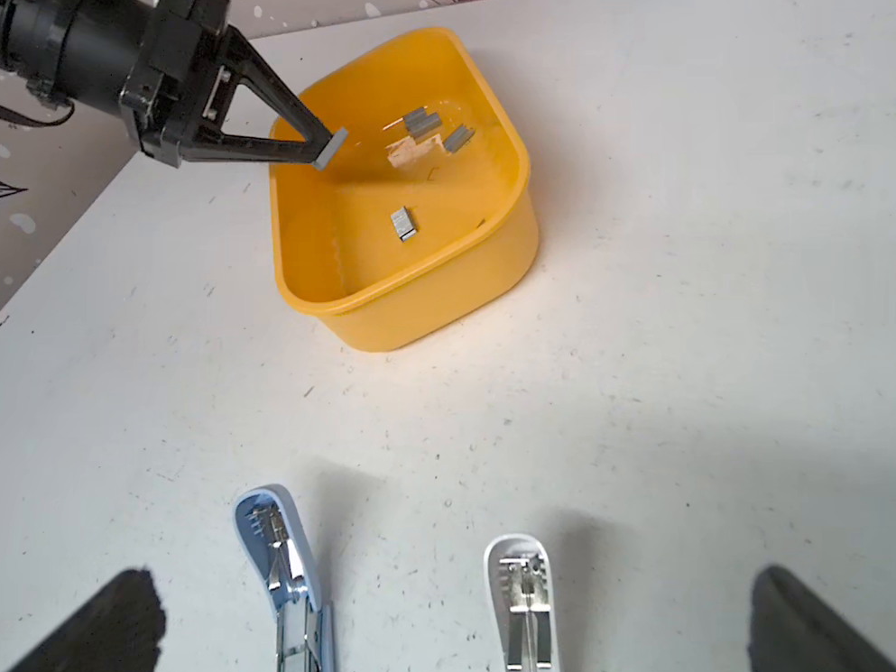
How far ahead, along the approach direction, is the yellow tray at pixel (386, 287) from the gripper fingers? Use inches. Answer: About 8.5 in.
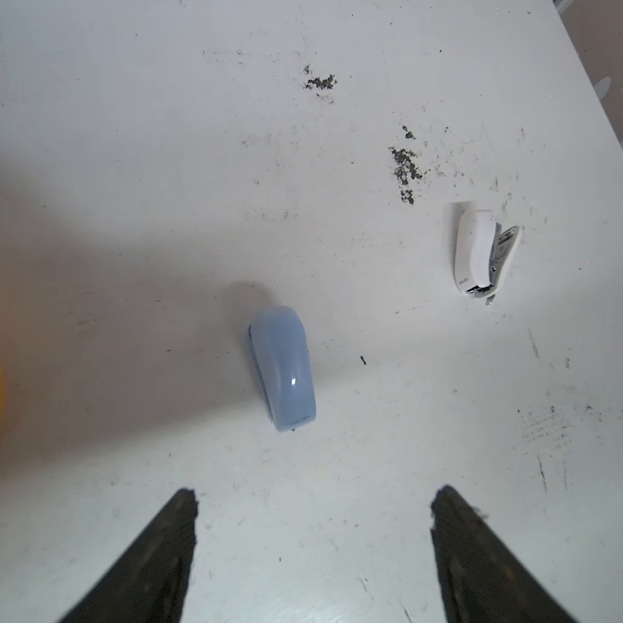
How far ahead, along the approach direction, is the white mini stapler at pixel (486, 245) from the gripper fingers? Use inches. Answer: About 6.9 in.
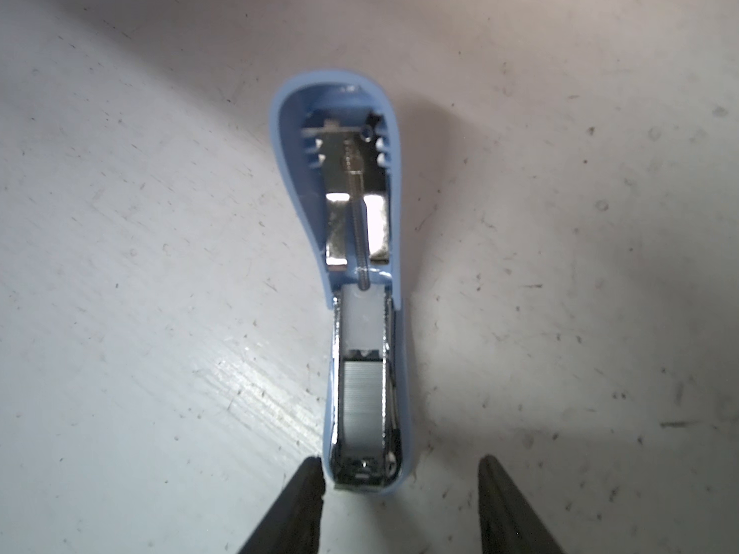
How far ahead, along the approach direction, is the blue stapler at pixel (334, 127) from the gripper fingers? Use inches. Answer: About 0.6 in.
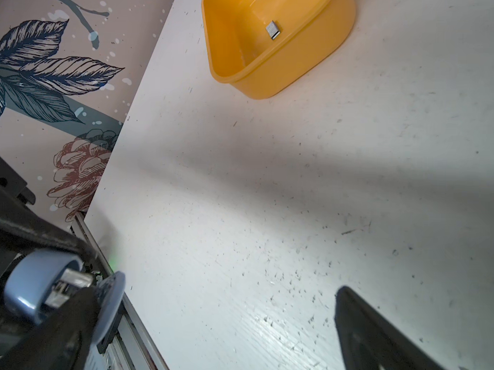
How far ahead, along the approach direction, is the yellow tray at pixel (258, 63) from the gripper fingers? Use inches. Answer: About 7.4 in.
